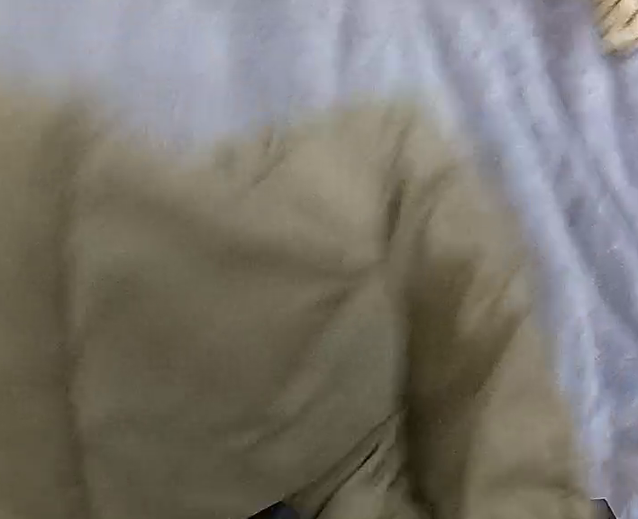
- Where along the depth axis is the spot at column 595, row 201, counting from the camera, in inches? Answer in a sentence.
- The camera is separated from the spot at column 595, row 201 by 14.5 in.
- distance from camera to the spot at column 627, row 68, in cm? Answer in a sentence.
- In this image, the depth of the spot at column 627, row 68 is roughly 41.9 cm.
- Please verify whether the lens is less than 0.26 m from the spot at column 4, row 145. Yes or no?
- yes
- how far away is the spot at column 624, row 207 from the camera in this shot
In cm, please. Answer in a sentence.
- The camera is separated from the spot at column 624, row 207 by 37.5 cm.
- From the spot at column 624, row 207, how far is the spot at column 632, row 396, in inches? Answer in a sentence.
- The Euclidean distance from the spot at column 624, row 207 to the spot at column 632, row 396 measures 5.6 in.
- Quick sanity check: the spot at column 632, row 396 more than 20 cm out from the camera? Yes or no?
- yes
